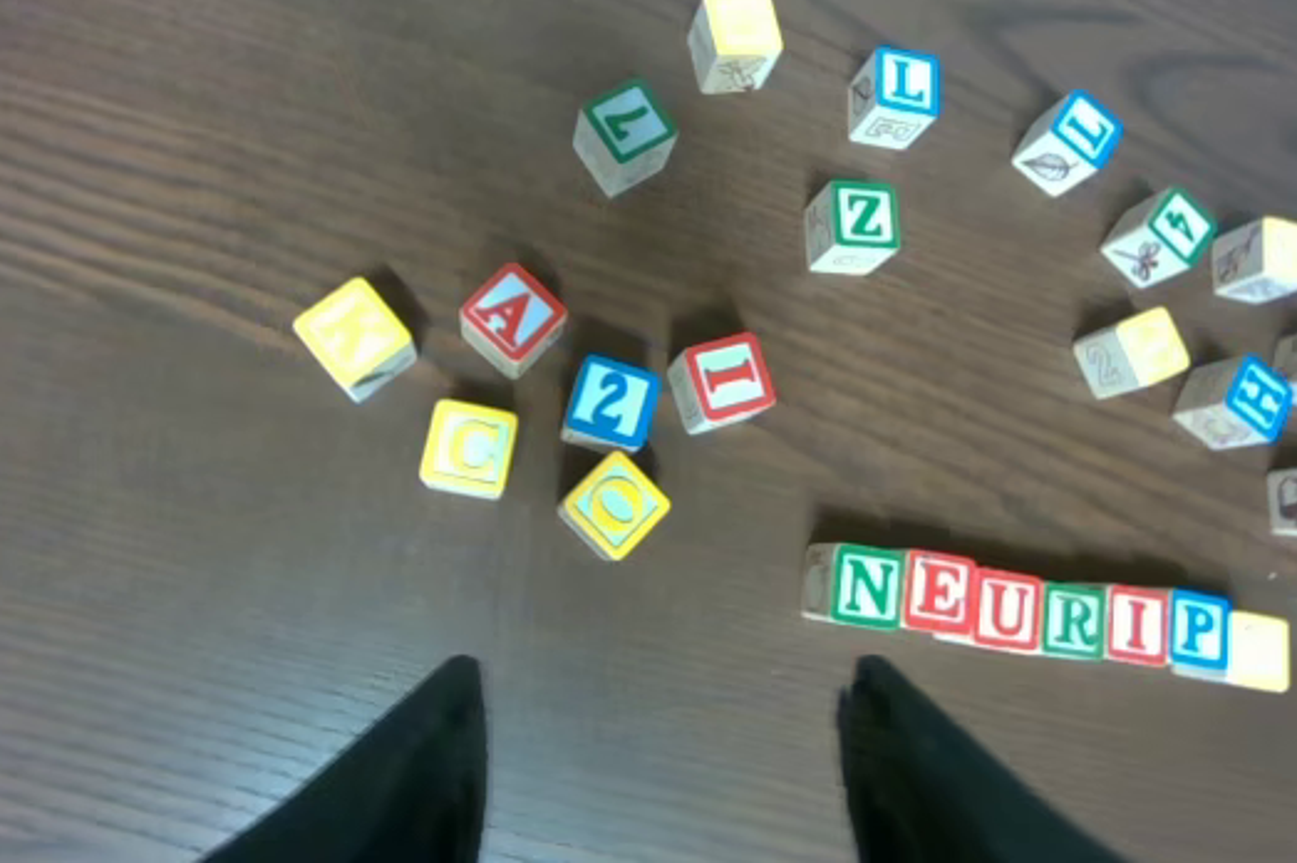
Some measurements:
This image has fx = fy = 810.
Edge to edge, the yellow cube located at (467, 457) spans 3.0 cm.
